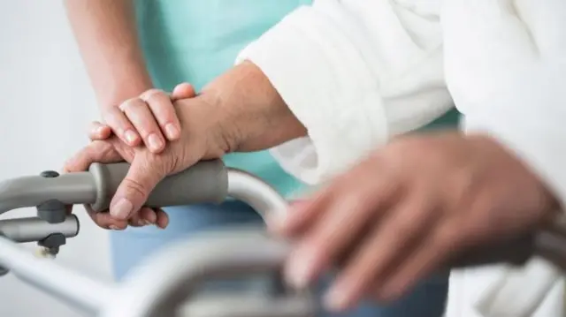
Roughly how long would you say the grey foam grip @ x=168, y=188 is, in centimeters? Digits only. Answer: 11.5
How far off is the grey foam grip @ x=168, y=188 from whoever took this picture, in centimeters? Digits only. Answer: 96.3
